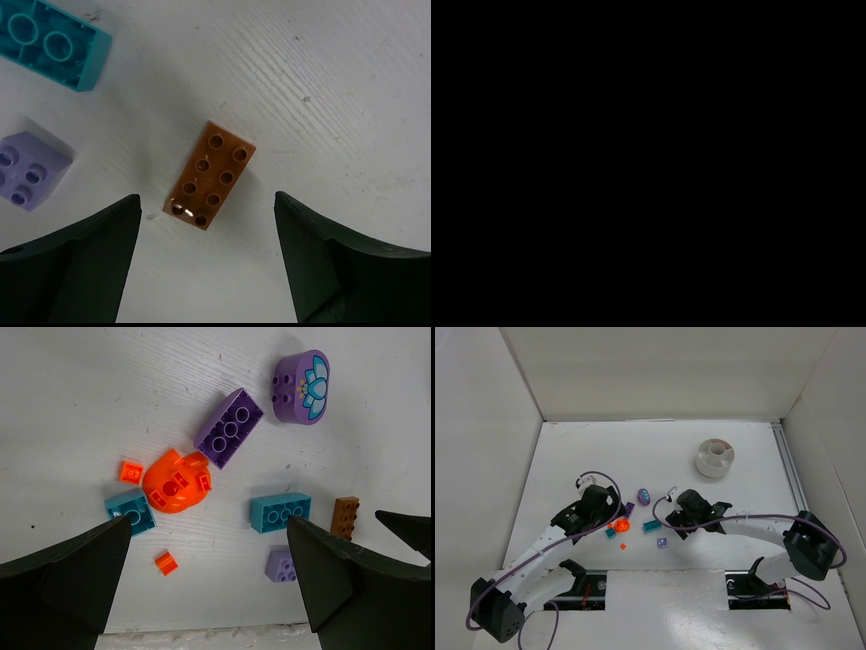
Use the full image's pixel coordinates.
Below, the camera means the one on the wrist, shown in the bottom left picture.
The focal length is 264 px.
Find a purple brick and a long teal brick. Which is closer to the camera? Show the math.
Purple brick: at (228, 428), depth ≈ 22.9 cm
Long teal brick: at (281, 511), depth ≈ 27.4 cm
Compare the depths: 22.9 < 27.4
Closer to the camera: purple brick
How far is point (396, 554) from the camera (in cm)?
43.6
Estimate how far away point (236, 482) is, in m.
0.264
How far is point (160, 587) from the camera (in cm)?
26.3
